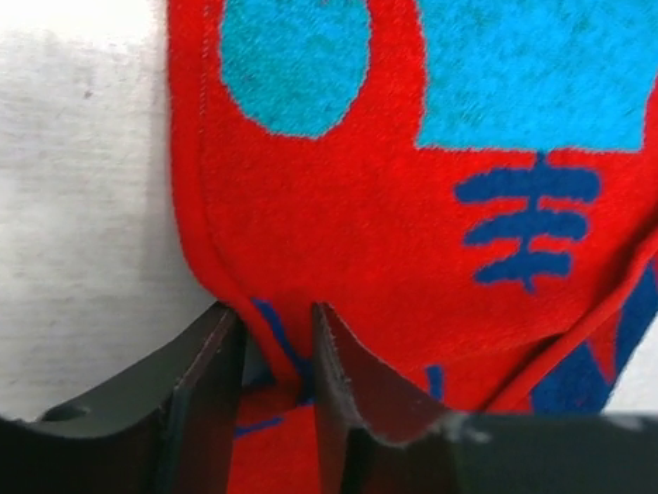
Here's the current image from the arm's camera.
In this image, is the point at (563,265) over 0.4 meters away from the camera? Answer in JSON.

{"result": false}

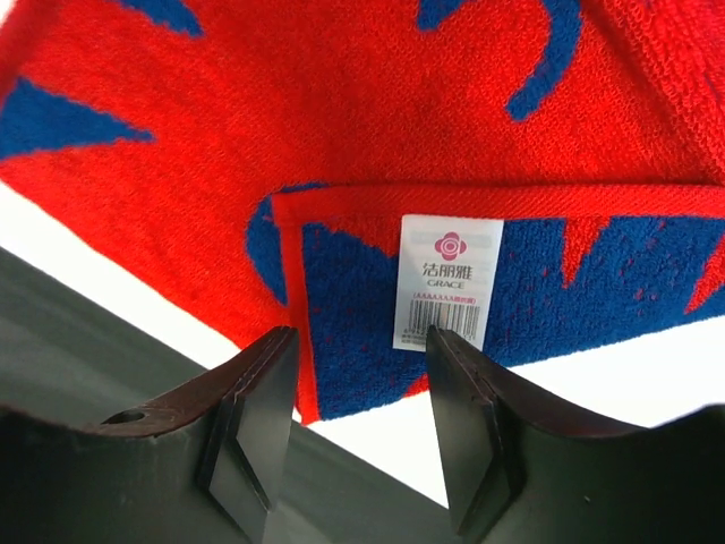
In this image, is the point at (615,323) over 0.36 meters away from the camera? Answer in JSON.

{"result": false}

